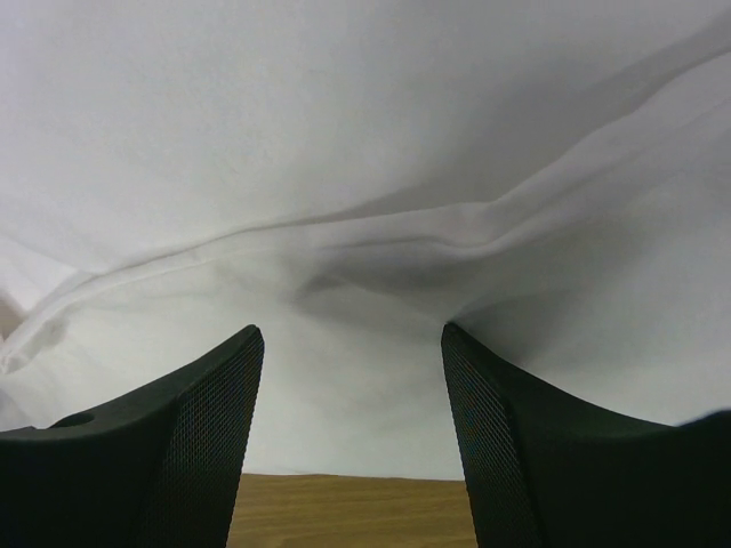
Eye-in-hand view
The white cloth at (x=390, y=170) sits 5.7 cm from the gripper's fingertips.
